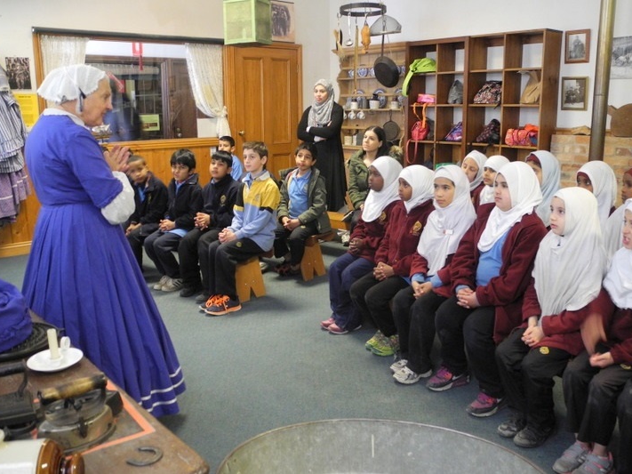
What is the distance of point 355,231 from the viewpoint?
12.8 feet

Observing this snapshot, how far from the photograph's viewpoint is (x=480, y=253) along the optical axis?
2987 mm

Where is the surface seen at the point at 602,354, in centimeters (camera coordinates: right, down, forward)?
(103, 42, 229)

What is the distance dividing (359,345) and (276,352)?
0.48 m

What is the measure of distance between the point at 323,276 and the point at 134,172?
168 cm

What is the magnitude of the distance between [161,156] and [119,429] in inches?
227

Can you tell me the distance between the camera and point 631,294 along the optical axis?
7.31 feet

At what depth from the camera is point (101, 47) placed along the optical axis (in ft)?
21.1

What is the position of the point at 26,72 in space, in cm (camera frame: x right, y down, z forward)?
(-266, -151, 582)

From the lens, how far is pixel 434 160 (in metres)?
6.89

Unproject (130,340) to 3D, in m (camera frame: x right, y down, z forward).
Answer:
(-0.74, 0.41, 2.52)

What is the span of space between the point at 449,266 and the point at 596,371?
0.93 metres

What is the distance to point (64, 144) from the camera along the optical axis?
7.53ft

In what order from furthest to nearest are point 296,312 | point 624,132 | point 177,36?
point 177,36, point 624,132, point 296,312

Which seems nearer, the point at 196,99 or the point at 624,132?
the point at 624,132

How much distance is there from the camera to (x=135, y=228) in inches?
197

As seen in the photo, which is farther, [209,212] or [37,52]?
[37,52]

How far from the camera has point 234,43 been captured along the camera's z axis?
5.99m

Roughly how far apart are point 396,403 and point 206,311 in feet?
5.63

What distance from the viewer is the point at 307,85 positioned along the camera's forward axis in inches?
314

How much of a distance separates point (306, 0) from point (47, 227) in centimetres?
617

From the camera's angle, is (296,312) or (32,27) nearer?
(296,312)

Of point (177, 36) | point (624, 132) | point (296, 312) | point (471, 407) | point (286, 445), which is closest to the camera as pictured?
point (286, 445)
